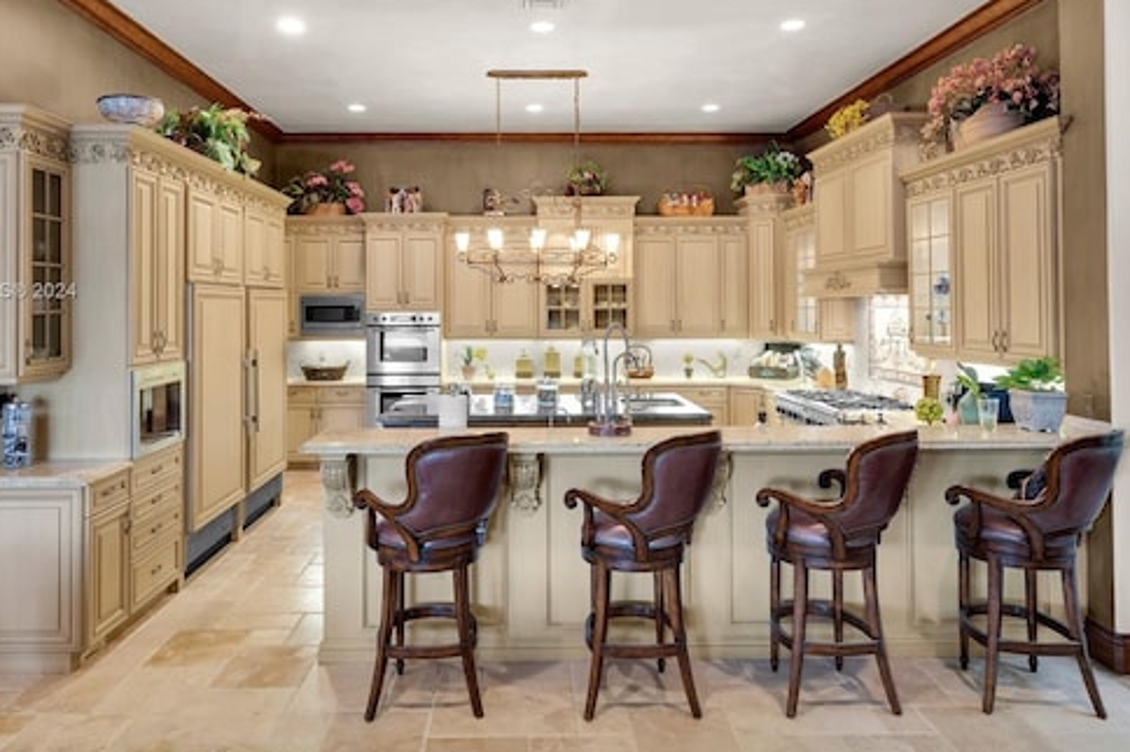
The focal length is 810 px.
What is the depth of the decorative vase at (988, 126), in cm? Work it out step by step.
Endpoints: (951, 138), (1021, 113)
True span ≈ 36.8 cm
Apparent span = √((1021 − 951)² + (138 − 113)²) = 74 px
Distance from the camera = focal length × true span ÷ apparent span = 810 × 36.8 ÷ 74 = 402.8 cm
